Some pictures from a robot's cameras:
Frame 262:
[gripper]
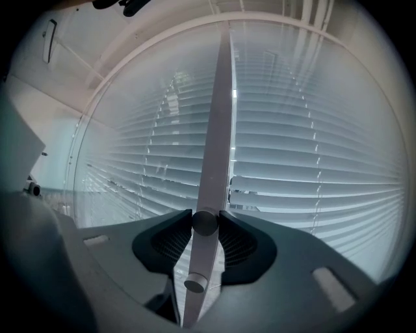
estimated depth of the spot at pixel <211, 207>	11.4 cm
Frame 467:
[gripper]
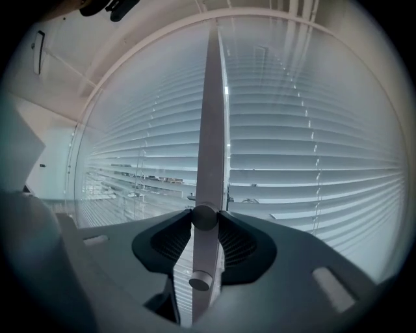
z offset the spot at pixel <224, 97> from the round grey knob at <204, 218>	2.9 cm
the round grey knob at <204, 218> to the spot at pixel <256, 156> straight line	11.3 cm
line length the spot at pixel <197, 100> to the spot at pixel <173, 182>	17.4 cm
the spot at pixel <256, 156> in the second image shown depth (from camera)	14.0 cm
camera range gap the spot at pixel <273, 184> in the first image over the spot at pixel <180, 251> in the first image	5.3 cm
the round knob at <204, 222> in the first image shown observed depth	10.0 cm
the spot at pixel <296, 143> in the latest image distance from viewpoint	13.2 cm
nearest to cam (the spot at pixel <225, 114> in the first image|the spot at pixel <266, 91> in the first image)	The spot at pixel <225, 114> in the first image
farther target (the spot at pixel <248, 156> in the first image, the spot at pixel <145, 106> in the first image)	The spot at pixel <145, 106> in the first image
